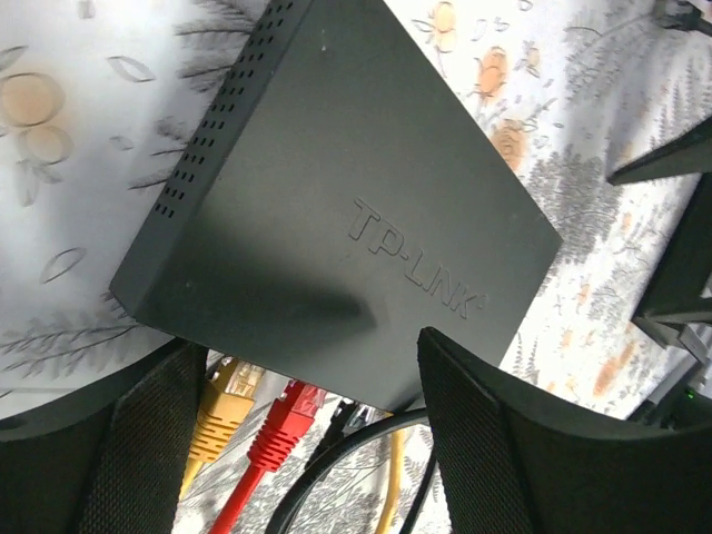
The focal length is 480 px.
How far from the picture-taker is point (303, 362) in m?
0.142

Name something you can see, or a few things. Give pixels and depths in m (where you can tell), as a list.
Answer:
- yellow plug (229, 406): 0.135 m
- black TP-Link switch (337, 200): 0.134 m
- black cable (328, 457)
- red plug (286, 416): 0.151 m

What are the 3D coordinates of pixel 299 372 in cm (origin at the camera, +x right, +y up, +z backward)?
(-1.7, -3.1, -14.2)

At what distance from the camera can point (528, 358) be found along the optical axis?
0.322 meters

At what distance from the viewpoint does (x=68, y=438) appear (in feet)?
0.209

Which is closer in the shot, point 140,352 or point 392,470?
point 140,352

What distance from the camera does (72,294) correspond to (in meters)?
0.119

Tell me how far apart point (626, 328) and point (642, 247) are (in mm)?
83

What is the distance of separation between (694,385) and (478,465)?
29.50 inches

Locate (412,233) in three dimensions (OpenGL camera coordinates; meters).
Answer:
(0.018, 0.011, -0.157)

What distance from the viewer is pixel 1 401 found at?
114 millimetres

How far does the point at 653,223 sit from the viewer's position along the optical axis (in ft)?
1.303

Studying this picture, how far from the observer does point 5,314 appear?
0.358 feet

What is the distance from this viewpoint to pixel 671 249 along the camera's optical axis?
439 mm

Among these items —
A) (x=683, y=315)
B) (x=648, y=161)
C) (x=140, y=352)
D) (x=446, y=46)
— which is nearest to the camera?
(x=140, y=352)

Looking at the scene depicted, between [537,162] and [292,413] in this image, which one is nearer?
[292,413]

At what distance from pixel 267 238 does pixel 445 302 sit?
3.23 inches

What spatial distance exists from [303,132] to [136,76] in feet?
0.141
